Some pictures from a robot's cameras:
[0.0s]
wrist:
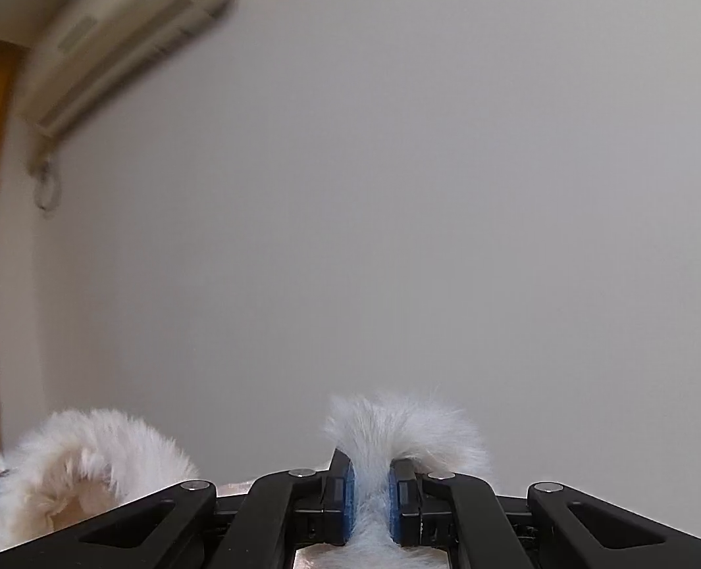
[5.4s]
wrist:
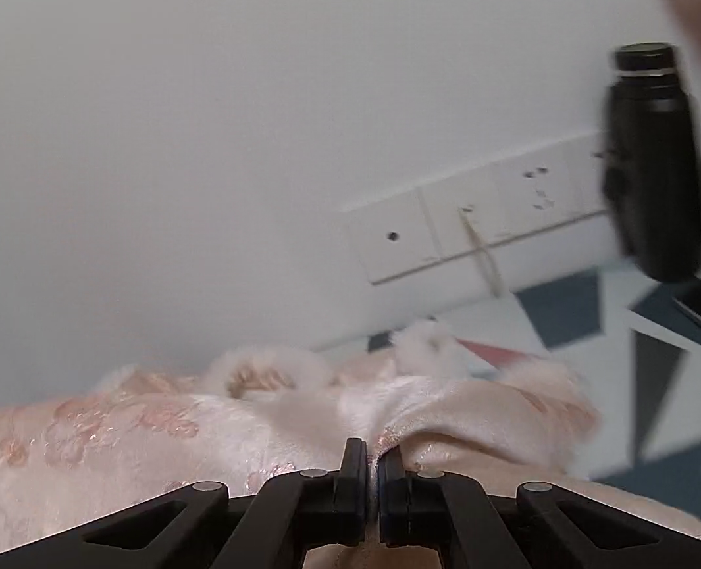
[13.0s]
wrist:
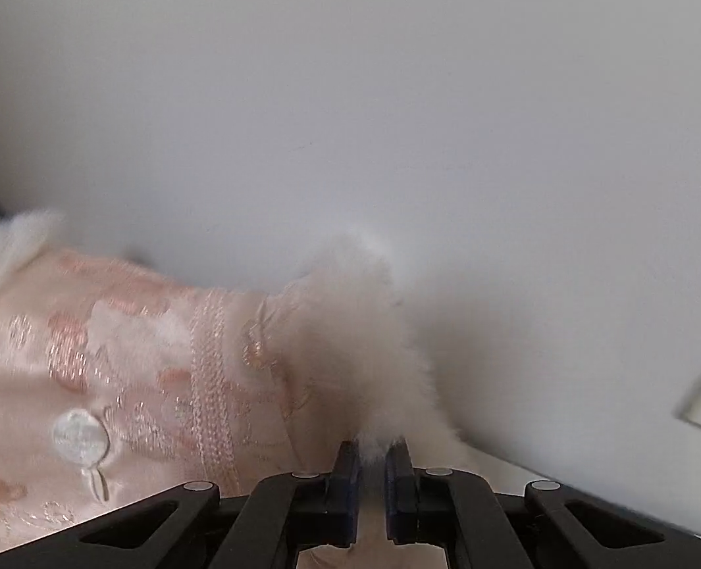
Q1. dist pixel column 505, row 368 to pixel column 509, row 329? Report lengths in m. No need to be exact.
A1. 0.02

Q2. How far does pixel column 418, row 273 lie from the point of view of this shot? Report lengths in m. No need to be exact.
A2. 0.17

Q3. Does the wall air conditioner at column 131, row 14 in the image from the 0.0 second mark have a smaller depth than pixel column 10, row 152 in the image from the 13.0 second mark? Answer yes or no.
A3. no

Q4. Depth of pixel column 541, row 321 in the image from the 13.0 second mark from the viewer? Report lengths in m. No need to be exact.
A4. 0.16

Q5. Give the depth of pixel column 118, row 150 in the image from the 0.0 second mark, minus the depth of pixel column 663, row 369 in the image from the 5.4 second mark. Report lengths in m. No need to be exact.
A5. 0.79

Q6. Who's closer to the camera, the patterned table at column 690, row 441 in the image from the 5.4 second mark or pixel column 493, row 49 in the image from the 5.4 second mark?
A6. patterned table at column 690, row 441 in the image from the 5.4 second mark

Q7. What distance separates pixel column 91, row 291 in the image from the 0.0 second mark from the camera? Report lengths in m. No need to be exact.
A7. 1.18

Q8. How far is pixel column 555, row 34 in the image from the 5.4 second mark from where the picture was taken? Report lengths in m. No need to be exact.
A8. 0.41

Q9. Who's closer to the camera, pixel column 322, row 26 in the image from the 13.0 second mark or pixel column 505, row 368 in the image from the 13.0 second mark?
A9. pixel column 322, row 26 in the image from the 13.0 second mark

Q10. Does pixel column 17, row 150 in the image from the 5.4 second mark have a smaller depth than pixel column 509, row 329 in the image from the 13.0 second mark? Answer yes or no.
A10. no

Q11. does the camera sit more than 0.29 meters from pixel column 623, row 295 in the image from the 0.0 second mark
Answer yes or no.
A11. yes

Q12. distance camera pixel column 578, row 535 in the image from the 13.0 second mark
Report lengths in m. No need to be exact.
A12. 0.06

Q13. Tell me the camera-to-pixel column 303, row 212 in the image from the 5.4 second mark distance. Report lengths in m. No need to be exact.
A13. 0.52

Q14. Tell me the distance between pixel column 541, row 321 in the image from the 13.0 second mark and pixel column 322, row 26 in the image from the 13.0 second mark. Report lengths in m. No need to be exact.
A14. 0.12

